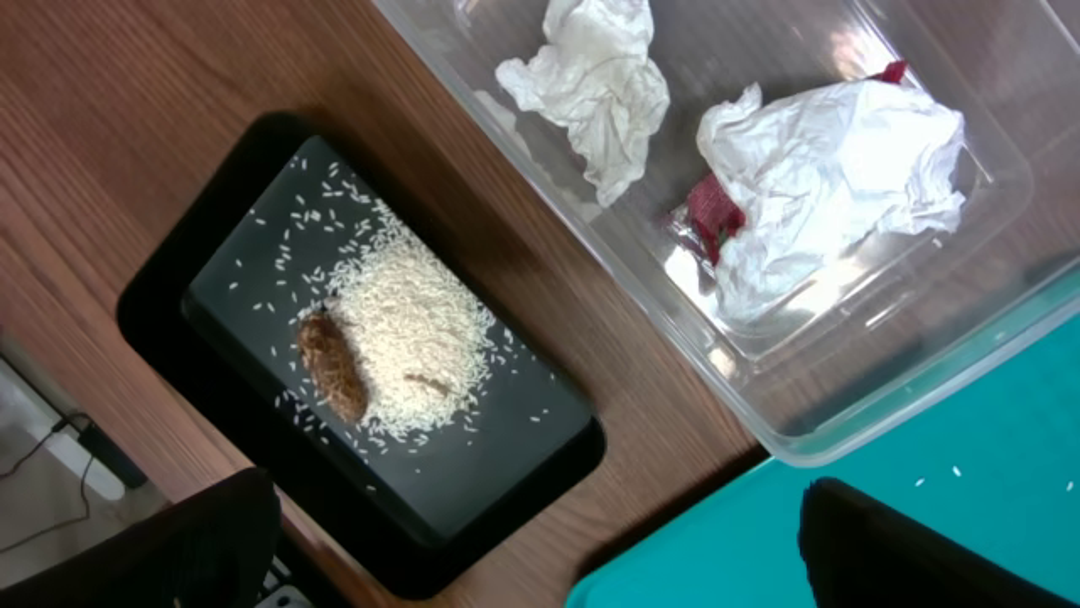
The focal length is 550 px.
Operator: Using clock directions with 12 straight ahead, is the brown scrap seen at (x=334, y=367) nearer 3 o'clock or 9 o'clock for someone behind the camera facing the same way?
Robot: 9 o'clock
Operator: If you rotated the image a half turn, which side of the red wrapper seen at (x=712, y=213) would the brown scrap seen at (x=334, y=367) be on, left or right?
Robot: right
Operator: To push the red wrapper seen at (x=712, y=213) off the nearer of the photo's left and right edges, which side of it do I poke, right or left?
Robot: left
